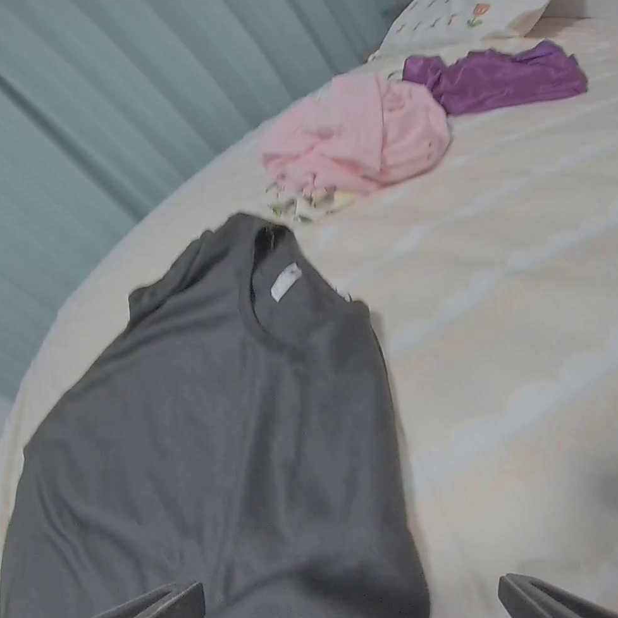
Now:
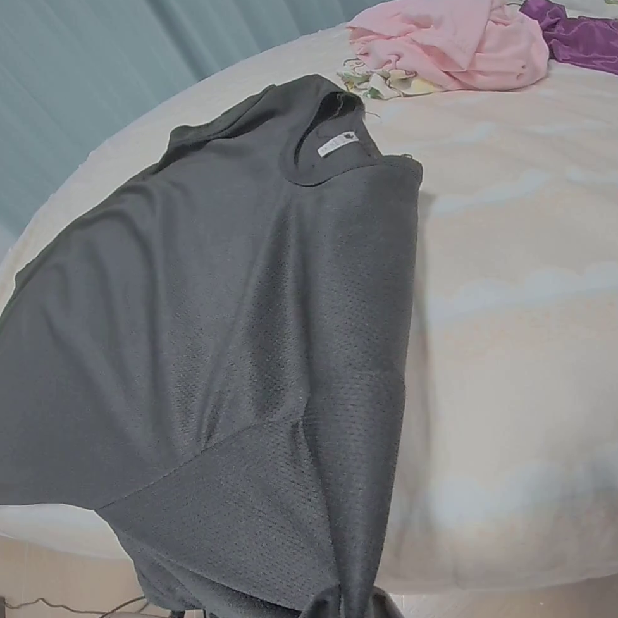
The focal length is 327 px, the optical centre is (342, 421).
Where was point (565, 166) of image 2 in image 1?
[504, 249]
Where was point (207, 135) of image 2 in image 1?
[163, 294]
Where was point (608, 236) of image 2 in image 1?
[569, 319]
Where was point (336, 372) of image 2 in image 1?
[370, 562]
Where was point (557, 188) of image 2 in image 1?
[506, 280]
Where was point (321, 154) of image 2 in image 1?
[274, 297]
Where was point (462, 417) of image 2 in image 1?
[490, 561]
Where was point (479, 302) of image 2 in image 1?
[474, 442]
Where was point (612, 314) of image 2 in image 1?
[596, 409]
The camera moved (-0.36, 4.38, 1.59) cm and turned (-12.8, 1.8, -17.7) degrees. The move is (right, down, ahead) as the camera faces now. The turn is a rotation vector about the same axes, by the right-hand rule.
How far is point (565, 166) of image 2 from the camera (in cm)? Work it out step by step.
Same point in image 1: (504, 249)
Lens distortion: too large to triangulate
Estimated depth ≈ 14.0 cm
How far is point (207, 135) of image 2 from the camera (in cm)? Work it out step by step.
Same point in image 1: (163, 294)
Lens distortion: too large to triangulate
Estimated depth ≈ 29.2 cm
